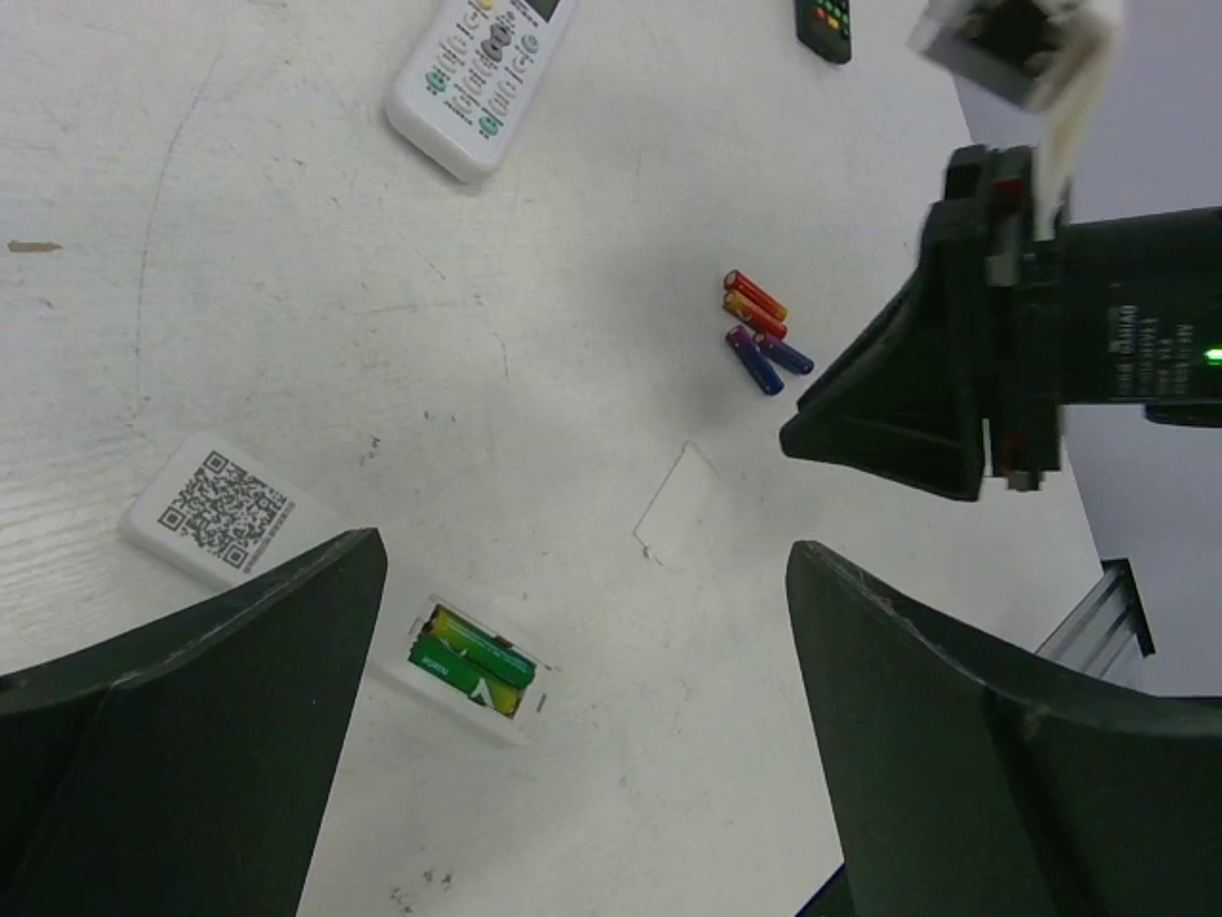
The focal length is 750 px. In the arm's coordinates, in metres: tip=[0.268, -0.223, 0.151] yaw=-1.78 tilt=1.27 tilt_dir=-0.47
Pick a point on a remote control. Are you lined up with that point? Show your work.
Remote control: pixel (464, 86)
Spot straight below the gripper: (339, 607)
Offset right in the picture ≈ 0.016 m
Offset up in the picture ≈ 0.203 m
Picture right, in the arm's axes = (cos(yaw), sin(yaw)) = (cos(-1.78), sin(-1.78)) = (-0.208, -0.978)
Picture up, in the arm's axes = (-sin(yaw), cos(yaw)) = (0.978, -0.208)
Move = offset right * picture right + offset up * picture up = 0.016 * (-0.208, -0.978) + 0.203 * (0.978, -0.208) = (0.195, -0.058) m
Target = tip + move = (0.268, -0.223) + (0.195, -0.058) = (0.463, -0.281) m
Length of the move = sqrt(0.195^2 + (-0.058)^2) = 0.203 m
Lined up (within 0.02 m)? 0.203 >= 0.02, so no
